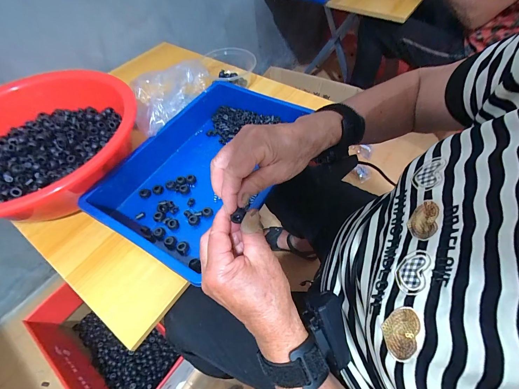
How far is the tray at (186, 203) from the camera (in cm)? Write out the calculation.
Edge pixels: (243, 87), (140, 247)
Actual size: about 34.8 cm
Size in pixels = sqrt((243 - 140)^2 + (247 - 87)^2) = 190 px
Focal length: about 250 px
Distance from the camera = focal length * actual size / size in pixels = 250 * 34.8 / 190 = 45.8 cm
